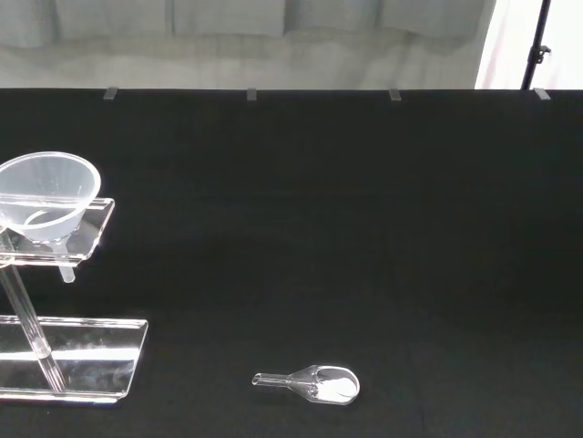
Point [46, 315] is 0.0 cm above the table.
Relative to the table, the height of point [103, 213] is 18.7 cm.
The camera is 49.6 cm above the table.
